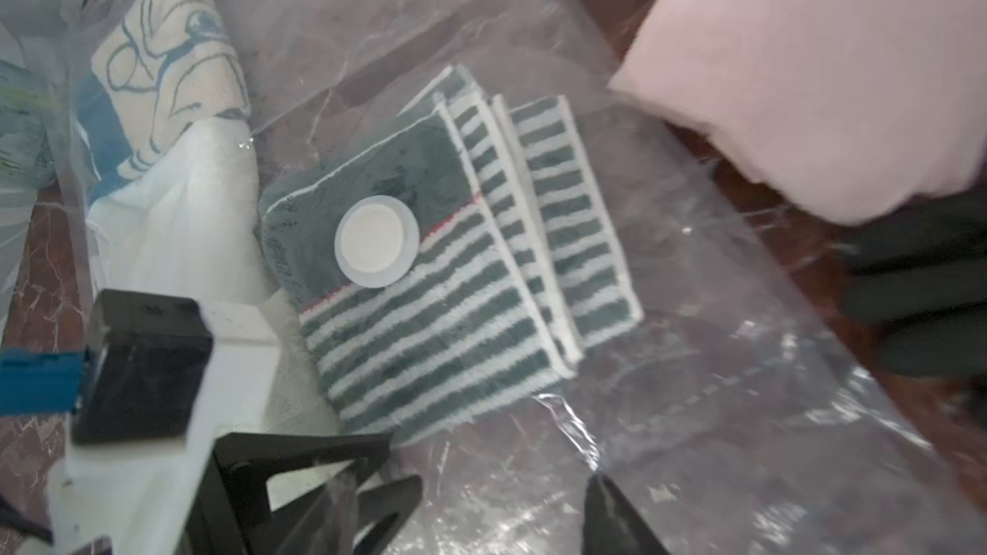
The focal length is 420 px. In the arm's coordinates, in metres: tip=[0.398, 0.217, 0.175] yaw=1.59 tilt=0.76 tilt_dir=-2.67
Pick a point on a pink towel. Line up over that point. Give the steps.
Pink towel: pixel (858, 5)
Spot straight below the gripper: (580, 403)
Gap right in the picture ~ 0.142 m
Gap up in the picture ~ 0.179 m
Picture right, in the arm's axes = (cos(yaw), sin(yaw)) = (cos(1.59), sin(1.59)) = (-0.019, 1.000)
Picture up, in the arm's axes = (-sin(yaw), cos(yaw)) = (-1.000, -0.019)
Move = gap right * picture right + gap up * picture up = 0.142 * (-0.019, 1.000) + 0.179 * (-1.000, -0.019) = (-0.182, 0.139) m
Goal = tip + move = (0.398, 0.217) + (-0.182, 0.139) = (0.216, 0.356) m
Distance to move = sqrt((-0.182)**2 + 0.139**2) = 0.229 m
Lined up before the move (within 0.02 m)? 0.229 >= 0.02, so no
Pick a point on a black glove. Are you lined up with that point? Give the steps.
Black glove: pixel (966, 268)
Spot straight below the gripper: (580, 403)
Gap right in the picture ~ 0.165 m
Gap up in the picture ~ 0.061 m
Picture right, in the arm's axes = (cos(yaw), sin(yaw)) = (cos(1.59), sin(1.59)) = (-0.019, 1.000)
Picture up, in the arm's axes = (-sin(yaw), cos(yaw)) = (-1.000, -0.019)
Move = gap right * picture right + gap up * picture up = 0.165 * (-0.019, 1.000) + 0.061 * (-1.000, -0.019) = (-0.064, 0.164) m
Goal = tip + move = (0.398, 0.217) + (-0.064, 0.164) = (0.334, 0.381) m
Distance to move = sqrt((-0.064)**2 + 0.164**2) = 0.176 m
Lined up (within 0.02 m)? 0.176 >= 0.02, so no
